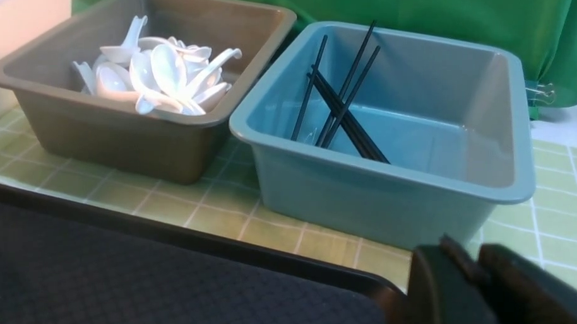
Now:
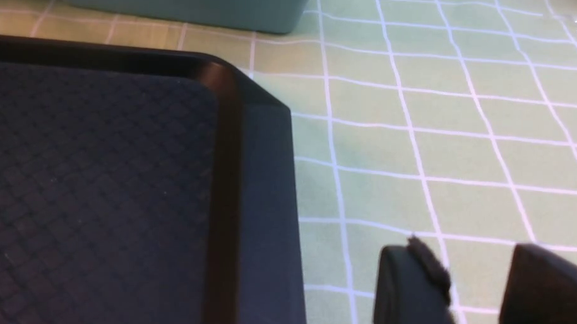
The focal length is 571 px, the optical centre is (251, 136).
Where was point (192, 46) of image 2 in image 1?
[367, 264]
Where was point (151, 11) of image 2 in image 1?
[334, 225]
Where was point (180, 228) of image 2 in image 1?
out of view
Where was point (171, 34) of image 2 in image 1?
[349, 248]
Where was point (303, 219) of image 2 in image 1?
out of view
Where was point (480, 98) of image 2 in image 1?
out of view
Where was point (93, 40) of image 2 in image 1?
[286, 244]
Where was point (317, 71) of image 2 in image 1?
hidden
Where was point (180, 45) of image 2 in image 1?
[356, 260]
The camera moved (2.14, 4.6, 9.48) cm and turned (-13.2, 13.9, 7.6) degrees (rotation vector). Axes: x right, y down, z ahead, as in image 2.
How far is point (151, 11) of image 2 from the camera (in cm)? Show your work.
Match in image 1: (334, 225)
Lens distortion: small
With the camera's turn undone = (334, 225) rotated by (13.2, -13.9, -7.6) degrees = (197, 90)
Parallax in y = 90 - 11 = 79 px
Pixels from centre = 90 - 136 = -46 px
Depth = (focal length × move down - pixels from centre × move ahead) / parallax = (571 × 4.6 - (-46) × 9.48) / 79 = (2626.6 - (-436.08)) / 79 = 3062.68 / 79 = 38.8 cm
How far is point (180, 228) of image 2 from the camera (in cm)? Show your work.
Match in image 1: out of view, so can't triangulate
Estimated depth ≈ 26.2 cm
